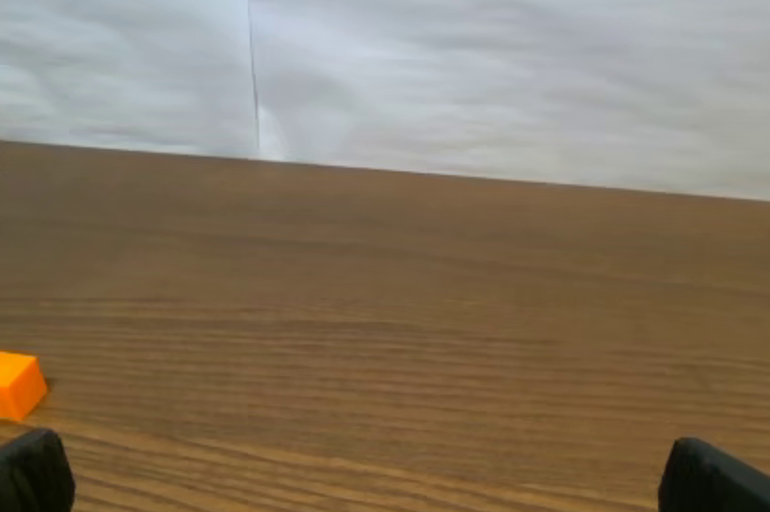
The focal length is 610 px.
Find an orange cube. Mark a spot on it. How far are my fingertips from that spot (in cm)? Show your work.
Where the fingertips would meet: pixel (366, 469), depth ≈ 9.9 cm
Orange cube: pixel (4, 384), depth ≈ 32.9 cm
Forward = object depth − fingertip depth = 32.9 − 9.9 = 23.0 cm
Right of the fingertips ≈ -19.5 cm
Down from the fingertips ≈ 2.5 cm
Total distance = √(forward² + right² + down²) = √(23.0² + (-19.5)² + 2.5²) = 30.3 cm
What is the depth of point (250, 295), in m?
0.449
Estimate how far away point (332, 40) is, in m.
0.583
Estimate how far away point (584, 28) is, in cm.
54.1
